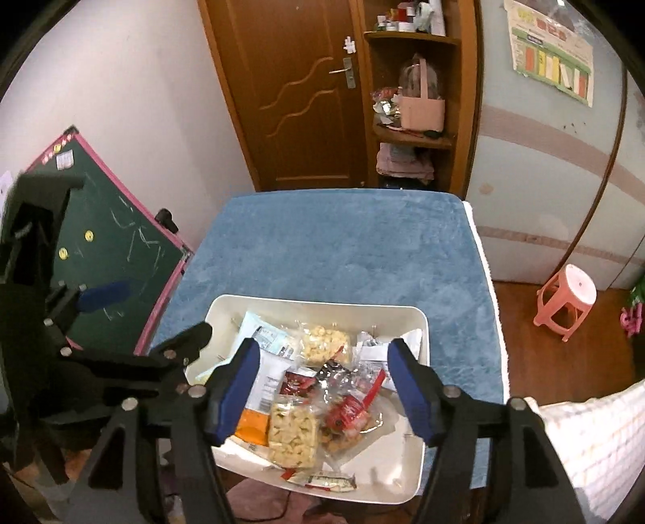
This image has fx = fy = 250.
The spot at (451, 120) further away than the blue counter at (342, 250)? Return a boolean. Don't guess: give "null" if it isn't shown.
true
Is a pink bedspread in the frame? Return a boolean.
false
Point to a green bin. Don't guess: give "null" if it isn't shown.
null
